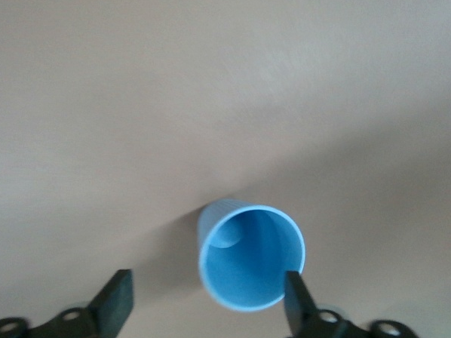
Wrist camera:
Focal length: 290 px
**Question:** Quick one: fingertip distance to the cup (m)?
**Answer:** roughly 0.135 meters

